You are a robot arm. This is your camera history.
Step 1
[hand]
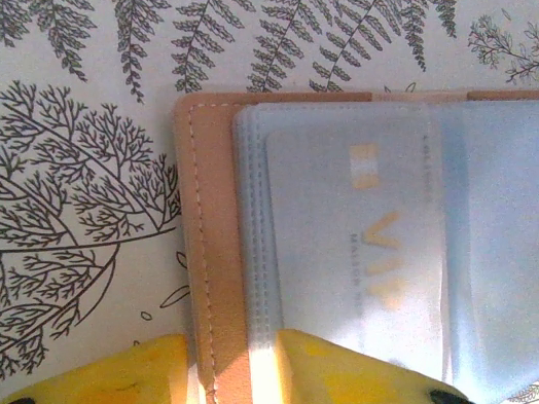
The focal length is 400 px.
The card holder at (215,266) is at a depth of 3.6 in.
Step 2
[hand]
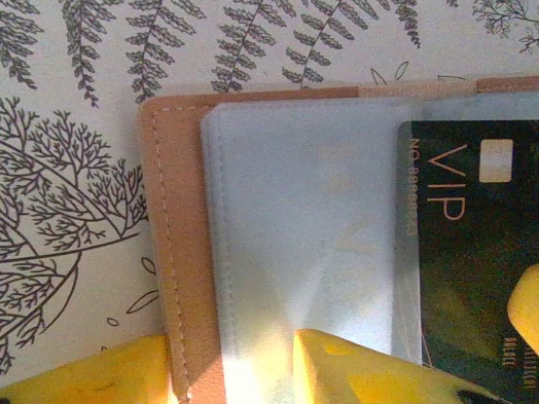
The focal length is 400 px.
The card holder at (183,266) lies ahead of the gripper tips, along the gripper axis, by 0.3 in.
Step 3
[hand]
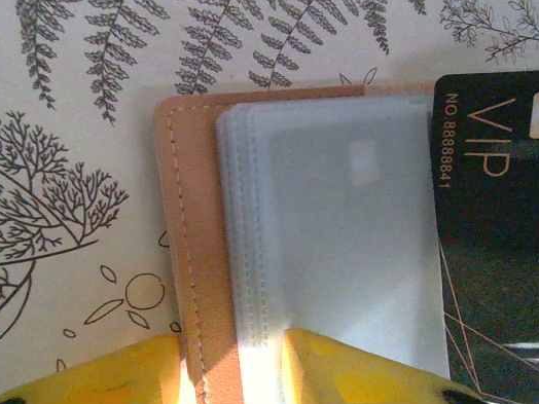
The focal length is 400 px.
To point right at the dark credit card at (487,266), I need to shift 2.6 in to the right and 0.5 in up.
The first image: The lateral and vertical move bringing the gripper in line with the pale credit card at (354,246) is 1.2 in to the right and 0.7 in up.
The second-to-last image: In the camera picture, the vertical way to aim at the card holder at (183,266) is up.
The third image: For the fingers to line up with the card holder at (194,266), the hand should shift 0.3 in to the left.
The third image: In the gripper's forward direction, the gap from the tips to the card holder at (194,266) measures 0.2 in.
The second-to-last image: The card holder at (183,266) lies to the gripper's left.
